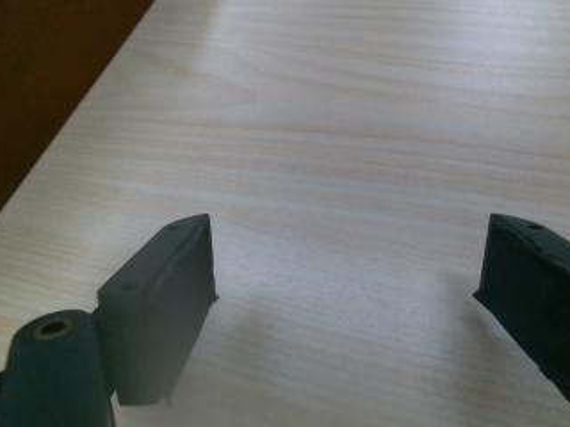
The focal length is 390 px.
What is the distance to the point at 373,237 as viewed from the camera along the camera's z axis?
12.5 centimetres

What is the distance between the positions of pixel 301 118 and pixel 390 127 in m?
0.035

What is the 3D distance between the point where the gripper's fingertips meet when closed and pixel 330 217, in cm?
2.0

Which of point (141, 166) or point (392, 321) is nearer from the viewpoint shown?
point (392, 321)

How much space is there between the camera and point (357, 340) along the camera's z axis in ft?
0.363

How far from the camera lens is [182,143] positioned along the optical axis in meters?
0.155

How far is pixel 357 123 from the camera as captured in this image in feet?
0.485

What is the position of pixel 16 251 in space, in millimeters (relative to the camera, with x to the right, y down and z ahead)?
(-94, 13, 142)

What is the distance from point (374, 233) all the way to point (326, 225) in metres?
0.016

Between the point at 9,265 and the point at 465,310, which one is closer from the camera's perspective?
the point at 465,310

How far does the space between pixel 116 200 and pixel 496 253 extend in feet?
0.415

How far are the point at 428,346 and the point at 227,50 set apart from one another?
14.9 cm

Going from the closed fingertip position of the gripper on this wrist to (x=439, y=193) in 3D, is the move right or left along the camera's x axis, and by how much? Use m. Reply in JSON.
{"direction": "right", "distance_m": 0.036}

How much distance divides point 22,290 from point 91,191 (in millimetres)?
40

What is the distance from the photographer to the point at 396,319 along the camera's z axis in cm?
11.2

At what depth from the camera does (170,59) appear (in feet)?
0.592

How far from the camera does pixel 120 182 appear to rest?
0.150 meters

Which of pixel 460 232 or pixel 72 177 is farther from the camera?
pixel 72 177

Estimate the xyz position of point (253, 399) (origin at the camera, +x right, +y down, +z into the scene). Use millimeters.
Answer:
(-8, 52, 108)

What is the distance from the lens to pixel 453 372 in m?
0.103

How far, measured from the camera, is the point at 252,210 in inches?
5.36

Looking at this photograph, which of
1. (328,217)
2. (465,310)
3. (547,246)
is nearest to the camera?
(547,246)

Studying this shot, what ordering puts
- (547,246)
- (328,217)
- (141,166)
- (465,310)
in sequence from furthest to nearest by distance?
(141,166)
(328,217)
(465,310)
(547,246)

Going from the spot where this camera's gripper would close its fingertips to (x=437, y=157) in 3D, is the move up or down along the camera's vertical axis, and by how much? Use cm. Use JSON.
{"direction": "up", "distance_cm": 2.7}

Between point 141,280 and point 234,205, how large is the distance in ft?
0.235

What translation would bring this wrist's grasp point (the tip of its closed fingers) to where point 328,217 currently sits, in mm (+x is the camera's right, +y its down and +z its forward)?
(-2, -5, 19)

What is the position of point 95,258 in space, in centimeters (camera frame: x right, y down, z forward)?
(-6.4, 1.5, 13.6)
